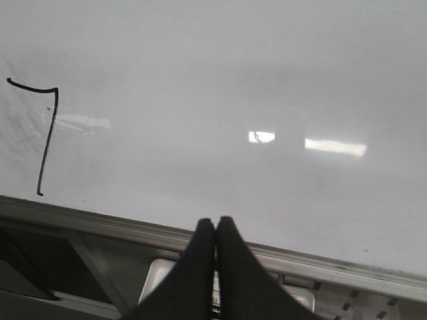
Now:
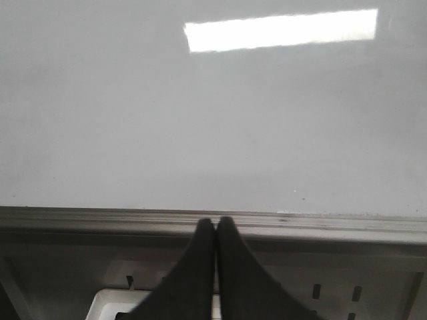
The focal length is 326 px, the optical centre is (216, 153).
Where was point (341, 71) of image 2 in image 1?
out of view
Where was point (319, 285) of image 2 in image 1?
[357, 289]
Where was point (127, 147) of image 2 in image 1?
[188, 170]
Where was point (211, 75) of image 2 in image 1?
[282, 104]
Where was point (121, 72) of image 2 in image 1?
[184, 89]
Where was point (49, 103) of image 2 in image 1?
[111, 114]
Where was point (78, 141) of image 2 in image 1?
[141, 158]
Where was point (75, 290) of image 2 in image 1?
[132, 253]
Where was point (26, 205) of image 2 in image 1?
[94, 211]
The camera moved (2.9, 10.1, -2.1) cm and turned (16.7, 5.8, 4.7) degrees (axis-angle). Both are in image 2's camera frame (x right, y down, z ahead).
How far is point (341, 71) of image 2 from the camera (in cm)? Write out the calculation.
Match in image 1: out of view, so can't triangulate
Depth by eye ≈ 26.3 cm
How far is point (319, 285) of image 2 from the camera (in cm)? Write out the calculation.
Match in image 1: (357, 289)
Lens distortion: small
With the camera's turn undone = (357, 289) rotated by (-16.7, -5.8, -4.7) degrees = (357, 397)
Shift in y = 397 - 285 = 112 px
Pixels from centre = 397 - 153 = 244 px
Depth = (focal length × move down - pixels from centre × move ahead) / shift = (326 × 10.1 - 244 × (-2.1)) / 112 = (3292.6 - (-512.4)) / 112 = 3805 / 112 = 34.0 cm
